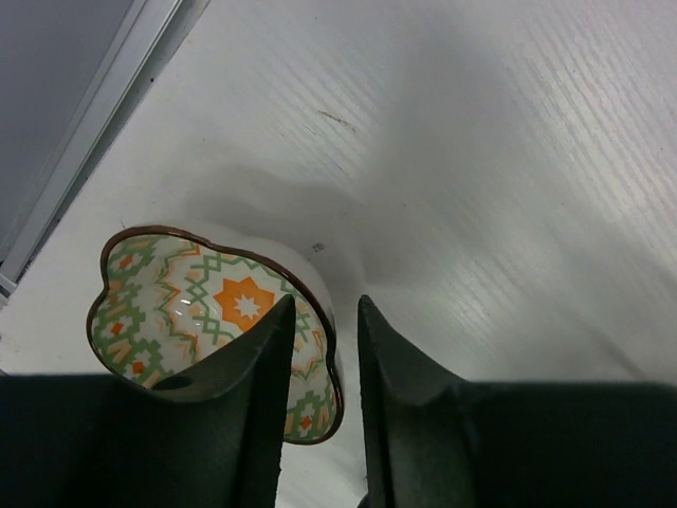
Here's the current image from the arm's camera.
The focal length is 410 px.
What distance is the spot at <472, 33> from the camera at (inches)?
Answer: It's about 4.4 inches away.
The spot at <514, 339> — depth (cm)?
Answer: It's 15.2 centimetres away.
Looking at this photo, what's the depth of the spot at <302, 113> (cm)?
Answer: Roughly 13.3 centimetres from the viewpoint.
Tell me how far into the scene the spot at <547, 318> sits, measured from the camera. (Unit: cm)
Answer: The camera is 14.5 centimetres from the spot at <547, 318>.
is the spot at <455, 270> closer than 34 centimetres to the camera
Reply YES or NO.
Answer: YES.
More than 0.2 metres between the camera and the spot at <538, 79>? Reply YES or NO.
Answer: NO.
